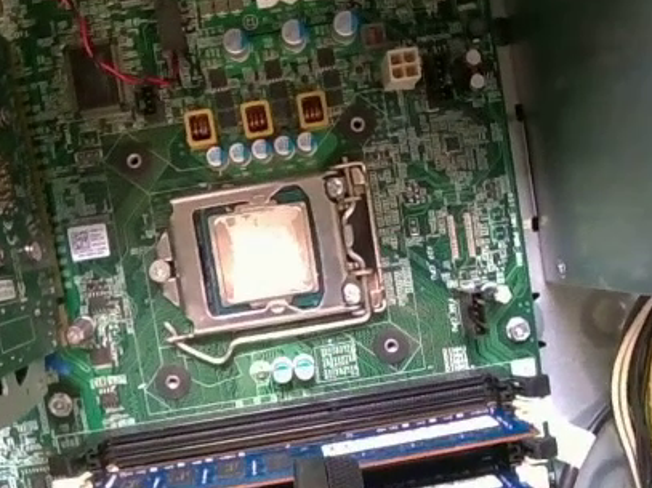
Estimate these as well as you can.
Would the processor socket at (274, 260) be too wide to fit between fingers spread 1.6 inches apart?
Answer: yes
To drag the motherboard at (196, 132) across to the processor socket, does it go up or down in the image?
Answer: down
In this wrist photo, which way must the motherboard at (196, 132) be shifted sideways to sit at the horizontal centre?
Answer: right
